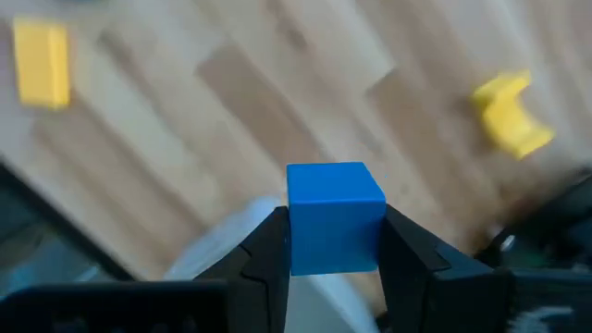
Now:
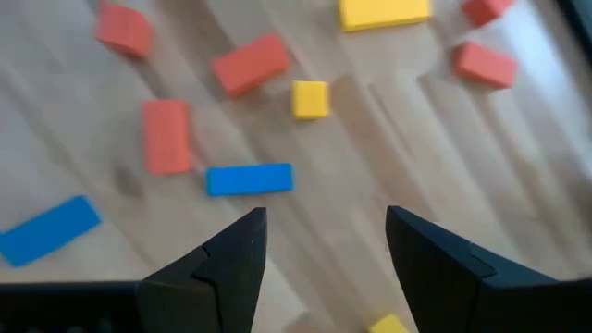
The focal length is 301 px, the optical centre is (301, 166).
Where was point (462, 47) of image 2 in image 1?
out of view
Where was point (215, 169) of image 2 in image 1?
out of view
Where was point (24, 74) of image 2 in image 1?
out of view
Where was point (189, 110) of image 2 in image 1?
out of view
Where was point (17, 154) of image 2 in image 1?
out of view
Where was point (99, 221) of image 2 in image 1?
out of view
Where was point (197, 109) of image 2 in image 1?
out of view
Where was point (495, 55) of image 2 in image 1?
out of view
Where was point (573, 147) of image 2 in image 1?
out of view
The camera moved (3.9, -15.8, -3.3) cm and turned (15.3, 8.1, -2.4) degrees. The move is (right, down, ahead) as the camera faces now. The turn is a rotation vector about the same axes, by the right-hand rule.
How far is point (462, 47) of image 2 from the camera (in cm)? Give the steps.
In image 1: out of view, so can't triangulate
Depth by eye ≈ 30.7 cm
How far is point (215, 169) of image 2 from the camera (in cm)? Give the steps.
In image 1: out of view, so can't triangulate
Depth by eye ≈ 27.1 cm
